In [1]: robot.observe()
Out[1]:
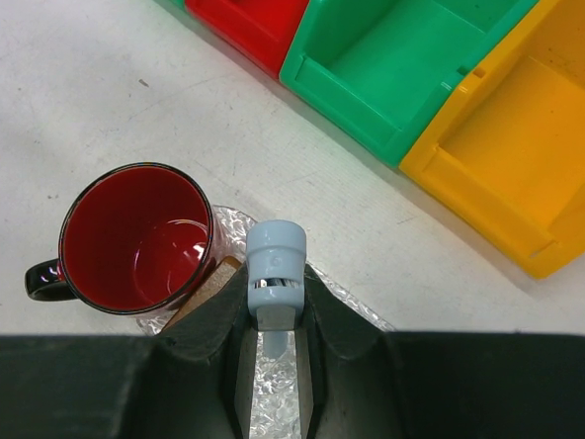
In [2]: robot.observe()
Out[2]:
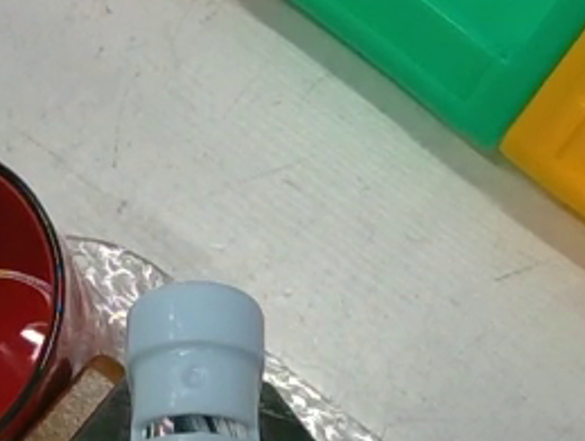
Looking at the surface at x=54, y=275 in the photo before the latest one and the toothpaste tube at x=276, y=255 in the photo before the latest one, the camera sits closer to the toothpaste tube at x=276, y=255 in the photo before the latest one.
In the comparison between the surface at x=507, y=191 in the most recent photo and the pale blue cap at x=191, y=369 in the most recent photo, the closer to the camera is the pale blue cap at x=191, y=369 in the most recent photo.
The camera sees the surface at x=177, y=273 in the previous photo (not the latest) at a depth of 11 inches.
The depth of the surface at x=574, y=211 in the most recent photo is 12 inches.
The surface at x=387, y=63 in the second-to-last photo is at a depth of 13 inches.
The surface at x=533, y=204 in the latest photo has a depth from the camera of 12 inches.
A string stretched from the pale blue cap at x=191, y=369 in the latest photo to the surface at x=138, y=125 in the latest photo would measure 9 inches.
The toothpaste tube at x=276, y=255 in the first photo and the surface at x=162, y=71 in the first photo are 13 inches apart.
